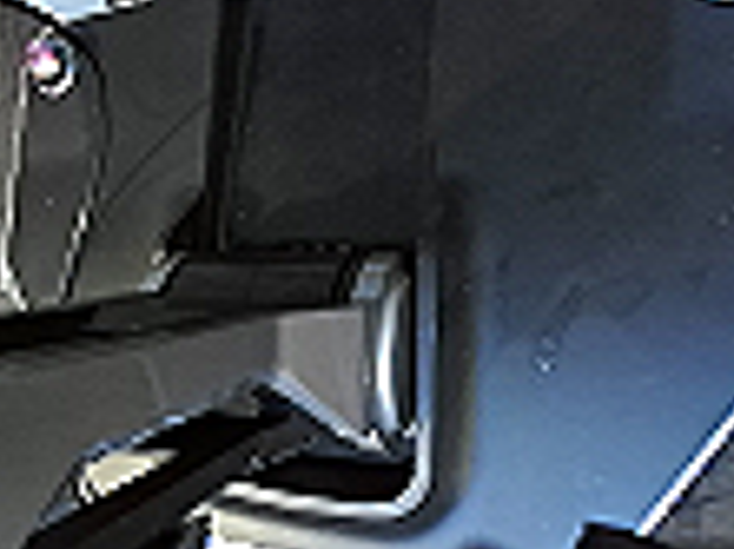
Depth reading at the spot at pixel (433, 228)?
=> 38.6 centimeters
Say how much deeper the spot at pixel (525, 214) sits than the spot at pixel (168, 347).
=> 21.9 centimeters
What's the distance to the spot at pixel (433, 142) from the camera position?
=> 42.5 centimeters
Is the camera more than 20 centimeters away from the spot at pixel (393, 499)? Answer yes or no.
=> yes
